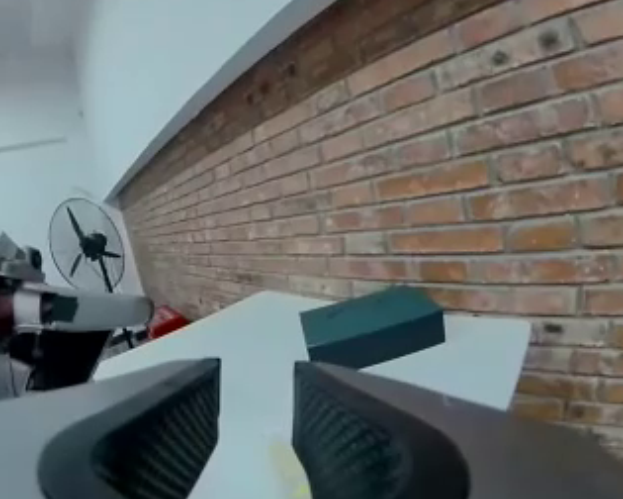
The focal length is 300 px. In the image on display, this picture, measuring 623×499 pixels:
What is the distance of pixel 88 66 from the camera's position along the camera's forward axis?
1716mm

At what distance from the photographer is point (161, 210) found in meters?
1.602

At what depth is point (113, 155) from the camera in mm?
1620

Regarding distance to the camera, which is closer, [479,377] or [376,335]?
[479,377]

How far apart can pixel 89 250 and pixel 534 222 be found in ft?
8.074

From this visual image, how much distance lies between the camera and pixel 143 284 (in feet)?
8.093

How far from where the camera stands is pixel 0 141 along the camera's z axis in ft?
5.493

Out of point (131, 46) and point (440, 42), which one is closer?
point (440, 42)

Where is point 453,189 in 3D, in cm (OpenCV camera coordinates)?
(26.2, -10.5, 52.6)

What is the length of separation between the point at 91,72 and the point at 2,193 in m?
1.371

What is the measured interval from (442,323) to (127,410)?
0.529 meters

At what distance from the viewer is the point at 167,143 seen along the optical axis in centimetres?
129.4

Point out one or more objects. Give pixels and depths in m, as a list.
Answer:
- box (372, 327): 0.499 m

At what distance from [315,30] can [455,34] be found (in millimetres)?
326

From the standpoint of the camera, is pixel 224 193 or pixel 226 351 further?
pixel 224 193

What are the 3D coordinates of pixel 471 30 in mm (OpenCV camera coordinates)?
(283, -352, 405)

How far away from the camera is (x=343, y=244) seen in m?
0.744

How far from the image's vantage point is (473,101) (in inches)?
17.78
